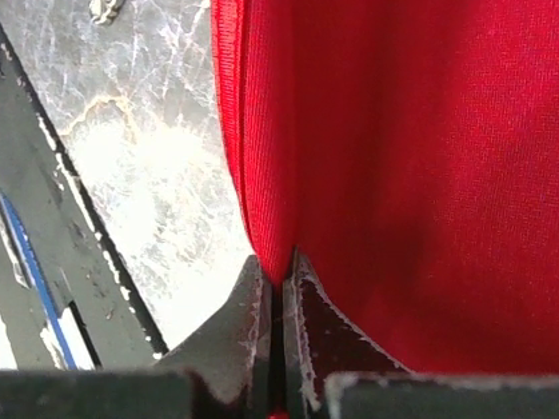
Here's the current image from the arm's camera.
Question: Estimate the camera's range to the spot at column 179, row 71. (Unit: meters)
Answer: 0.21m

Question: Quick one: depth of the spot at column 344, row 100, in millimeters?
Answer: 143mm

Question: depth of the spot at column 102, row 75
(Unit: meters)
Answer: 0.25m

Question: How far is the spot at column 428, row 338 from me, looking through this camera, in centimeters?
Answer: 14cm

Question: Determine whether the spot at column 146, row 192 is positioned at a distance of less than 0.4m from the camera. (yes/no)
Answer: yes

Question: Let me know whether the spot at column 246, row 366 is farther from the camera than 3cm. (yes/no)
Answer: yes

